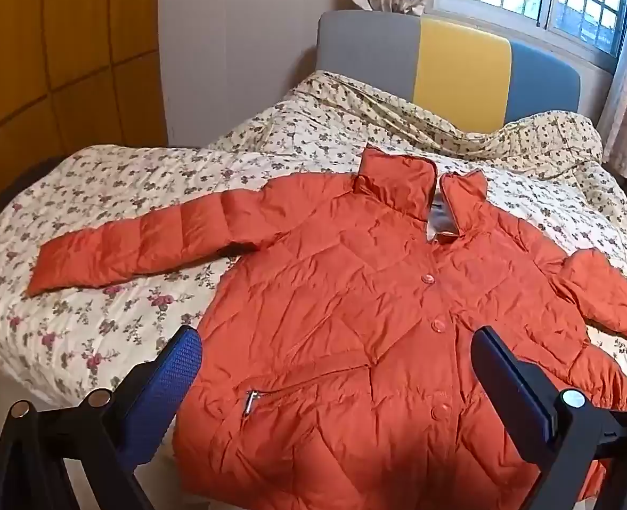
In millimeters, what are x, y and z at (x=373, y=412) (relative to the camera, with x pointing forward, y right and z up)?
(268, 51, -141)

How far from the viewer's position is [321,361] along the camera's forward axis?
31.3 cm

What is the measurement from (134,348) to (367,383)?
26.1 cm

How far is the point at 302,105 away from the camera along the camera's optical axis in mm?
971

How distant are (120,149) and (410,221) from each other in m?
0.732

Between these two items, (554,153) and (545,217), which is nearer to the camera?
(545,217)

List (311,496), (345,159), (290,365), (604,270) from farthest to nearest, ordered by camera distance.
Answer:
(345,159)
(604,270)
(290,365)
(311,496)

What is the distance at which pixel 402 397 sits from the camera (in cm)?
27.6

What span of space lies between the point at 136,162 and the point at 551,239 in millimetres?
904

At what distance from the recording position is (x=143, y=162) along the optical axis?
25.89 inches

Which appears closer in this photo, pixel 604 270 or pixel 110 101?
pixel 604 270

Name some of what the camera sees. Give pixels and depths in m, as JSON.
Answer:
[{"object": "floral quilt", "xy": [87, 298], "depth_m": 0.379}, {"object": "orange padded jacket", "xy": [353, 335], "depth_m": 0.329}]

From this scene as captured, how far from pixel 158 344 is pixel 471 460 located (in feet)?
1.133

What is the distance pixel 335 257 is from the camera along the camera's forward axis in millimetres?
418

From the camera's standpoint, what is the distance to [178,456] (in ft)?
0.804

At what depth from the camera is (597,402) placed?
24.4 cm

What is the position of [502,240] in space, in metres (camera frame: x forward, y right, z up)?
(0.487, 0.316, 0.022)

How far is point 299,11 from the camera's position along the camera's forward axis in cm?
118.8
